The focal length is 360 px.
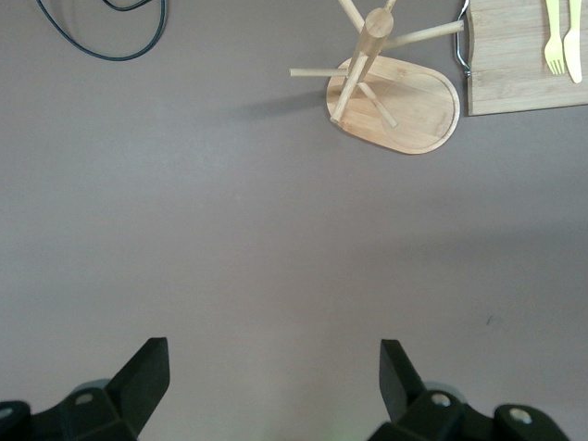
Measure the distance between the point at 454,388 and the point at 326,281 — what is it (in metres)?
0.315

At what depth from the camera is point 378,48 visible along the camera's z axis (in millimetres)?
342

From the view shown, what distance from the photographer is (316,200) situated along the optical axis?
623 mm

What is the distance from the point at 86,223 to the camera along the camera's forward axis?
0.652 meters

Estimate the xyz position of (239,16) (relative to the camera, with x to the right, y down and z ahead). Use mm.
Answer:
(-89, -334, 588)

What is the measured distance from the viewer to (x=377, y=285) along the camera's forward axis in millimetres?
638

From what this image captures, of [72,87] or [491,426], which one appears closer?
[491,426]

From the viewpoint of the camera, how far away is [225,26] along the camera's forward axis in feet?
1.939

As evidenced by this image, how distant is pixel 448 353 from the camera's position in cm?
64.8

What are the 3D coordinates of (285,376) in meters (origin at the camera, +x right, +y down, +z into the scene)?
(-0.016, 0.295, 0.672)

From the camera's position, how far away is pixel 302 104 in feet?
1.975

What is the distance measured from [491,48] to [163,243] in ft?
2.077

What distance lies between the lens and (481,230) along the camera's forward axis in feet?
2.015

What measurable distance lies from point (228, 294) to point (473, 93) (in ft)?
1.758

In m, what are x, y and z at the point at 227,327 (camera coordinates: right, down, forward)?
(-0.124, 0.199, 0.665)

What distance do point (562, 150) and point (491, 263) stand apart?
8.61 inches

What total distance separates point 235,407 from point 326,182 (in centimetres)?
46.3

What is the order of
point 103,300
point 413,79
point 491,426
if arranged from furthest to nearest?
point 103,300 > point 413,79 > point 491,426

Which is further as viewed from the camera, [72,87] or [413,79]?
[72,87]

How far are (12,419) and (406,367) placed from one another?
4.65 inches

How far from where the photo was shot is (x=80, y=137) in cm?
63.0

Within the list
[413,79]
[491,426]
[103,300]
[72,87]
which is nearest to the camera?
[491,426]

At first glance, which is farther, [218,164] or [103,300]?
[103,300]
